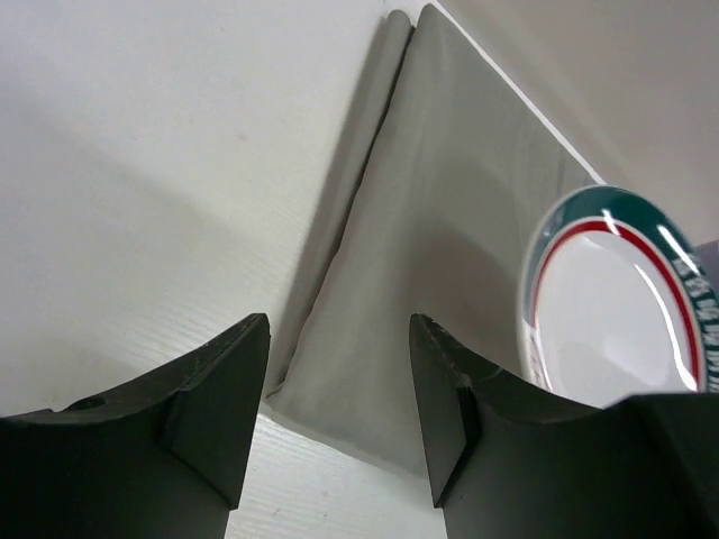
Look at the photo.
**How far is the spot at (339, 121) away from the spot at (563, 249)? (in inches)**
6.9

**The spot at (76, 329) is it farther from camera than the plate?**
No

